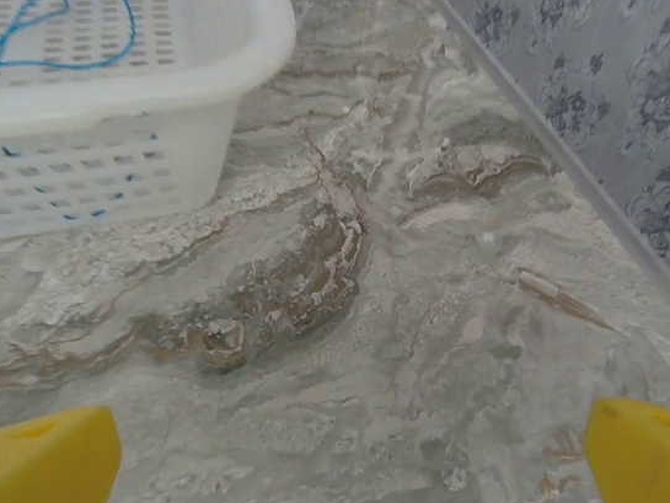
What's the distance from my viewpoint to the point at x=547, y=239 (meters)? Answer in JSON.
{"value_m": 0.249}
What is the direct line distance between the point at x=423, y=176 and the point at x=631, y=298 (meters)? Answer in JSON.
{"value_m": 0.122}
Order the point at x=423, y=176 and the point at x=149, y=209 by distance to the camera: which is closest? Answer in JSON.
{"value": "point at x=149, y=209"}
How far back from the lens is the point at x=386, y=465 (meters)? Answer in JSON.
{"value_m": 0.183}
Can you tell if the point at x=380, y=155 is closer to the camera than the point at x=631, y=298? Answer in JSON.
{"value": false}
Any idea how far the point at x=380, y=155 is from the point at x=556, y=427 (meters)? Answer in JSON.
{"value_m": 0.162}
